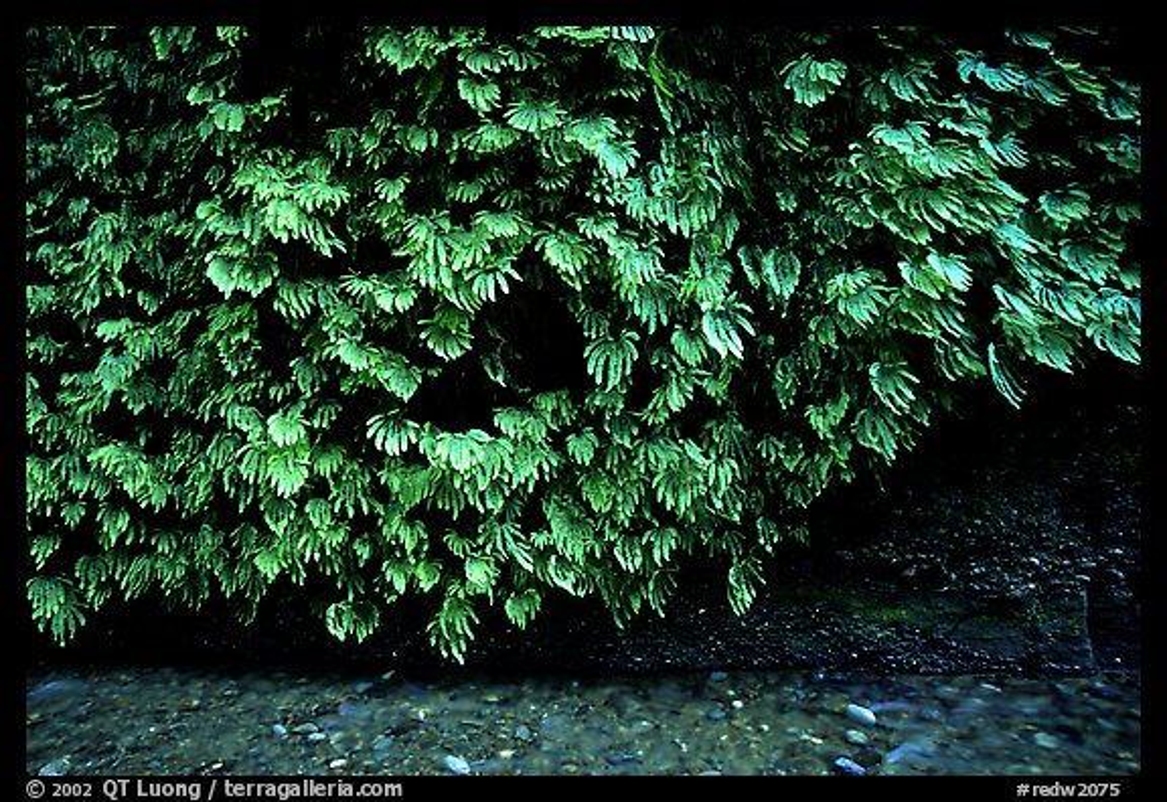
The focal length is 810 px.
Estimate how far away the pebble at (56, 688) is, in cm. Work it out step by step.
Opposite edges: (27, 694), (85, 683)
True size ≈ 24.7 cm
Size in the image = √((85 - 27)² + (694 - 683)²) = 59 px
Distance from the camera = focal length × true size / size in the image = 810 × 24.7 / 59 = 339.1 cm
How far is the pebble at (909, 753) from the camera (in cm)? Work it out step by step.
Opposite edges: (883, 757), (935, 744)
True size ≈ 18.5 cm
Size in the image = √((935 - 883)² + (757 - 744)²) = 54 px
Distance from the camera = focal length × true size / size in the image = 810 × 18.5 / 54 = 277.5 cm
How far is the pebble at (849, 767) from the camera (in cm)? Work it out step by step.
Opposite edges: (831, 764), (866, 769)
True size ≈ 11.9 cm
Size in the image = √((866 - 831)² + (769 - 764)²) = 35 px
Distance from the camera = focal length × true size / size in the image = 810 × 11.9 / 35 = 275.4 cm
